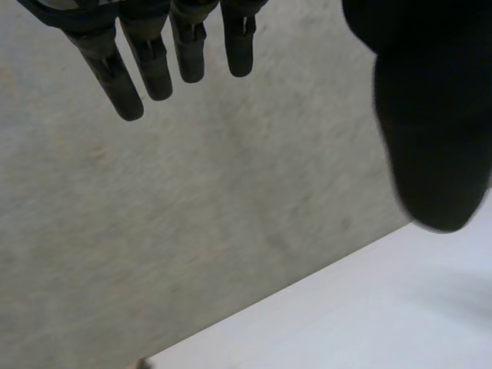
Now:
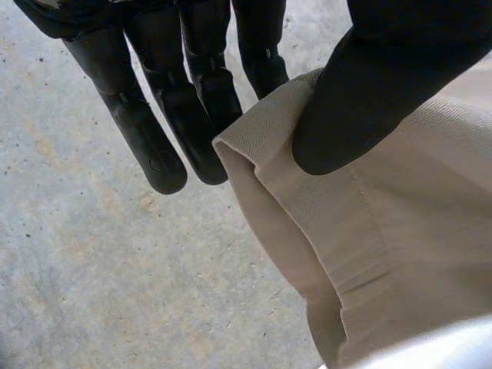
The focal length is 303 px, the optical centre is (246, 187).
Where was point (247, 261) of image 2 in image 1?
[175, 227]
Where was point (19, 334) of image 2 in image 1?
out of view
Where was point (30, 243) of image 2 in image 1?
out of view
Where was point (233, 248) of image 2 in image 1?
[165, 213]
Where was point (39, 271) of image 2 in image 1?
out of view
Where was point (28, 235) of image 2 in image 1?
out of view
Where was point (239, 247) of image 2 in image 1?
[170, 213]
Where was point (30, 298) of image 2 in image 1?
out of view
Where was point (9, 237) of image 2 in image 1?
out of view
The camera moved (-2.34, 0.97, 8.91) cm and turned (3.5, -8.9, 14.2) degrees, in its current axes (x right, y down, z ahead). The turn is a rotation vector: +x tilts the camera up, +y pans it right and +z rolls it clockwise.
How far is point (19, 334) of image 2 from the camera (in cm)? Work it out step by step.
Match in image 1: out of view, so can't triangulate
Estimated depth ≈ 47.9 cm
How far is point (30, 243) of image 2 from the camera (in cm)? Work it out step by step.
Match in image 1: out of view, so can't triangulate
Estimated depth ≈ 50.2 cm
